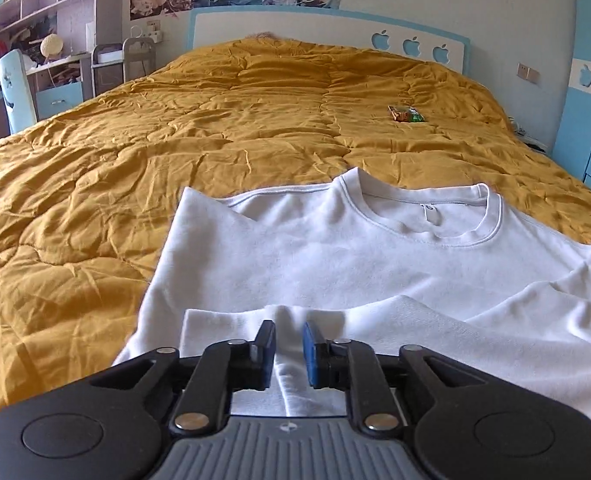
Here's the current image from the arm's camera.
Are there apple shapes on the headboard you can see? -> Yes, blue ones.
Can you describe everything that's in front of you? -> My black gripper is open in front of a white long garment with a round neckline, spread on a bed with a mustard-yellow quilt. A small colourful packet lies further back on the quilt. Behind it are a white and blue headboard with apple shapes, a desk area on the left and blue furniture on the right.
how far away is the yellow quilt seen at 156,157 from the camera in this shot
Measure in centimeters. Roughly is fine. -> 40
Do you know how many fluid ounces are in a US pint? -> There are 16 US fluid ounces in a US pint.
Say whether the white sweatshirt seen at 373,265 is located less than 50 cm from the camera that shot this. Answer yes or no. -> Yes.
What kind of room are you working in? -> A bedroom
